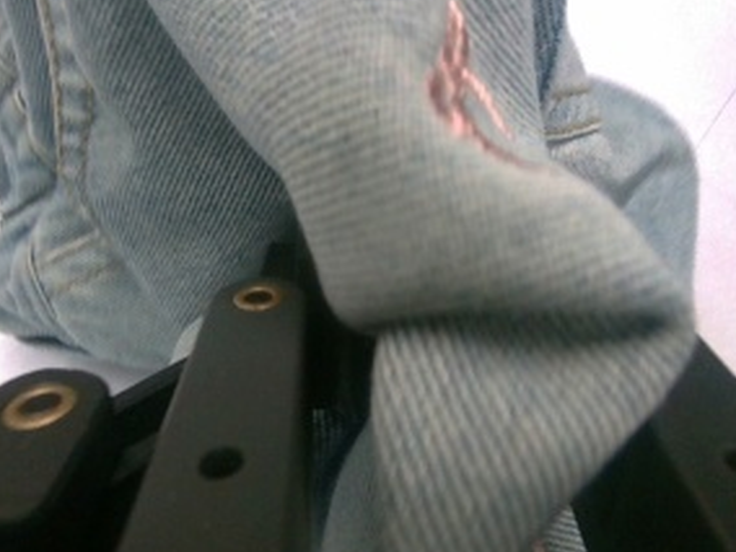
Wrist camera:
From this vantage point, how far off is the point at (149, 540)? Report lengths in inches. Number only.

1.9

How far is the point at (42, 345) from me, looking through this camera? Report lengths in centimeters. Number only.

18.4

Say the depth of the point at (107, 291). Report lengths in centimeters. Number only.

13.1

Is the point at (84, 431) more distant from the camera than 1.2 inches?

Yep

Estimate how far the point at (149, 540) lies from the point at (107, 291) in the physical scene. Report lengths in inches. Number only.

3.7

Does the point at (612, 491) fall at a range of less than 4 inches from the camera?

Yep

